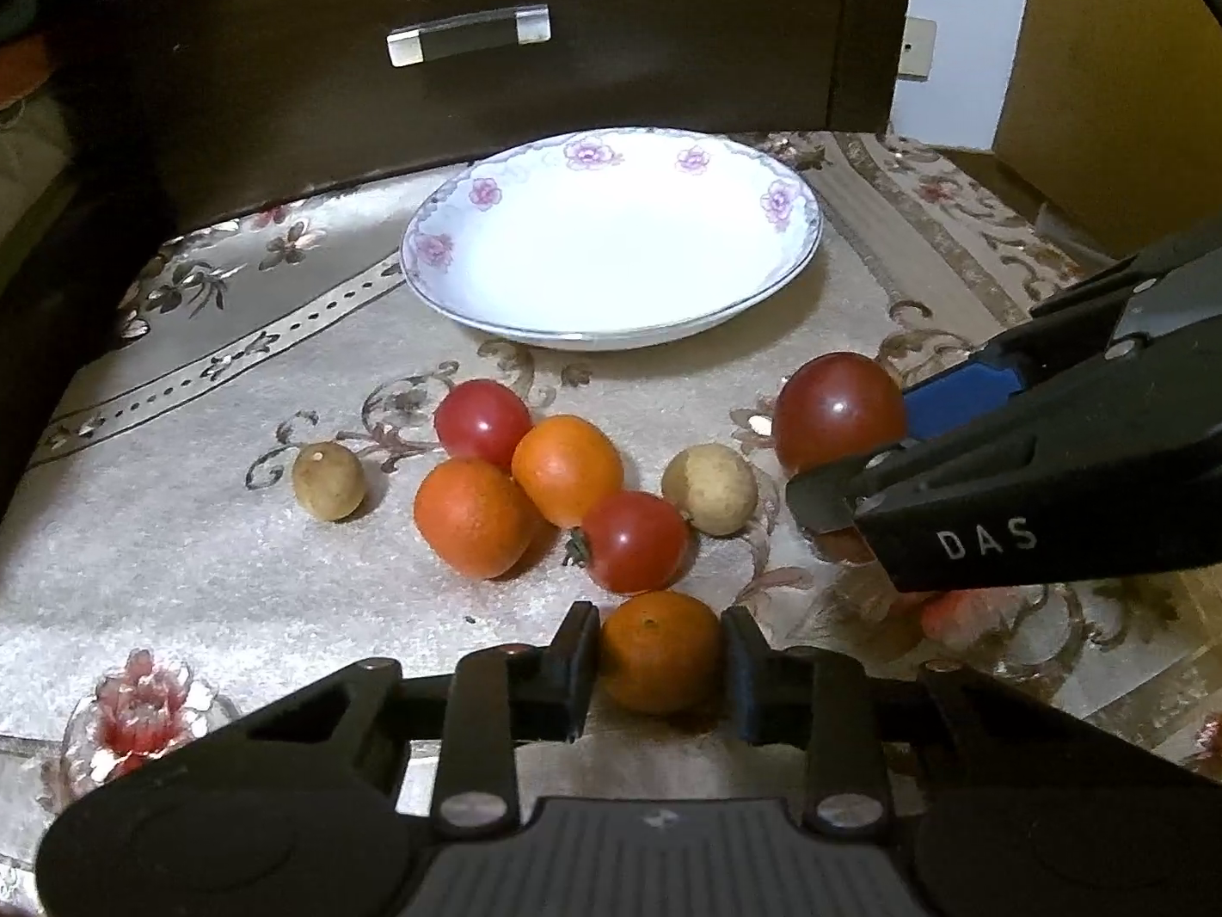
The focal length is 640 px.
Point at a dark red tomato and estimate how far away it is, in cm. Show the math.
Location: (838, 412)
Opposite edges: (772, 425), (899, 388)
Span in the image = sqrt((899 - 772)^2 + (425 - 388)^2) = 132 px
True span: about 3.9 cm
Depth = focal length * true span / span in the image = 640 * 3.9 / 132 = 18.9 cm
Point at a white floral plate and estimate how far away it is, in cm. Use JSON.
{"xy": [449, 218], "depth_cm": 27.7}
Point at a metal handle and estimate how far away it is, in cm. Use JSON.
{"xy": [468, 35], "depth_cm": 27.8}
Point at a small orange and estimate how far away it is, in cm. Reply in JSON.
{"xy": [660, 653], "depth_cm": 13.9}
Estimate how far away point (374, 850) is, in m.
0.050
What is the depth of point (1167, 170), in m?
0.510
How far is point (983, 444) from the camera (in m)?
0.104
